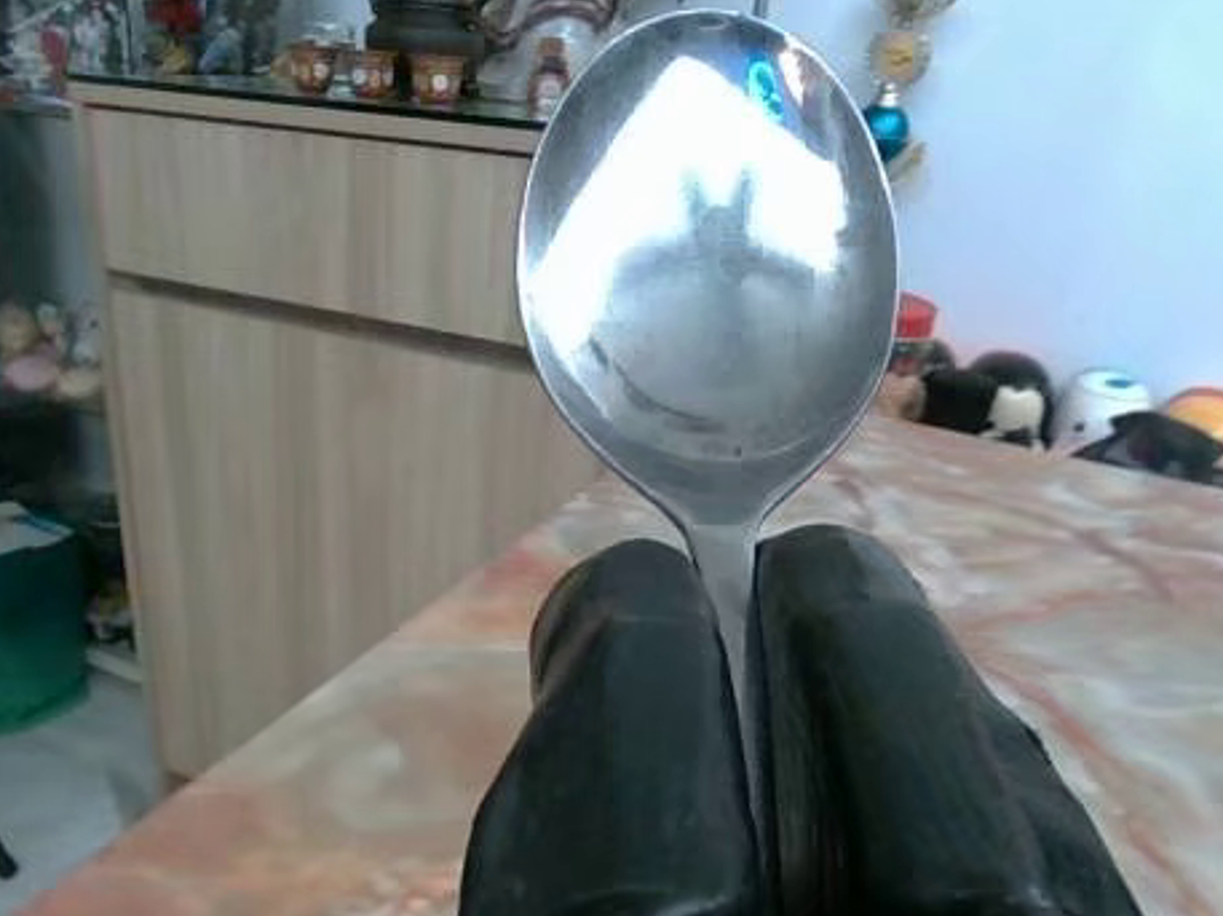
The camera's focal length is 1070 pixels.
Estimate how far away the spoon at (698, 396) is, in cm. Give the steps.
True span ~ 3.5 cm
Opposite edges: (531, 349), (845, 438)
Span in the image = sqrt((845 - 531)**2 + (438 - 349)**2) = 326 px
Distance = focal length * true span / span in the image = 1070 * 3.5 / 326 = 11.5 cm
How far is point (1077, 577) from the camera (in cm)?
56.0
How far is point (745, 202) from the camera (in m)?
0.11
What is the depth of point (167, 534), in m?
1.14
